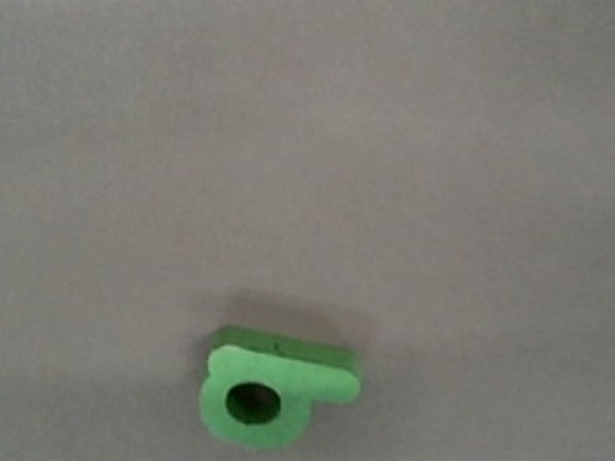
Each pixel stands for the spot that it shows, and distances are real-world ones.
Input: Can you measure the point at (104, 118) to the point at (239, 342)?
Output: Approximately 54 mm
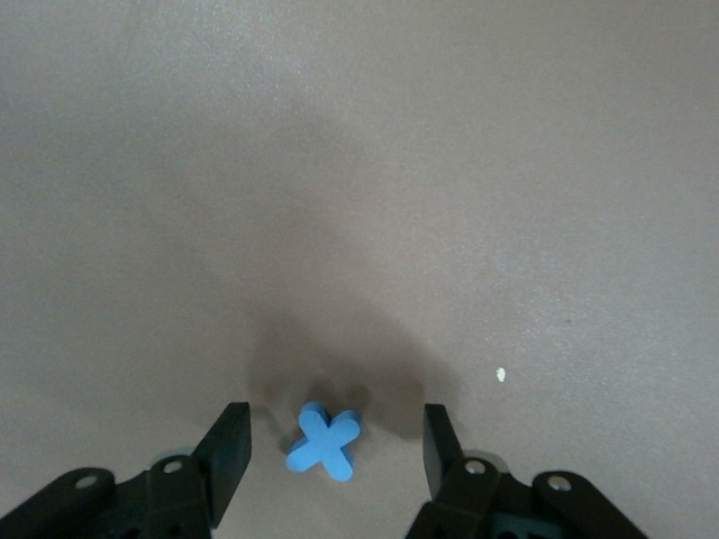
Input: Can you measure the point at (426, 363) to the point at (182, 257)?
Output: Approximately 93 mm
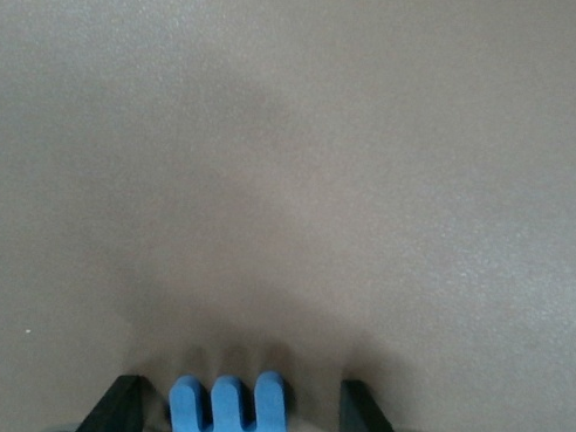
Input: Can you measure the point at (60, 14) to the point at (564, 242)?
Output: Approximately 170 mm
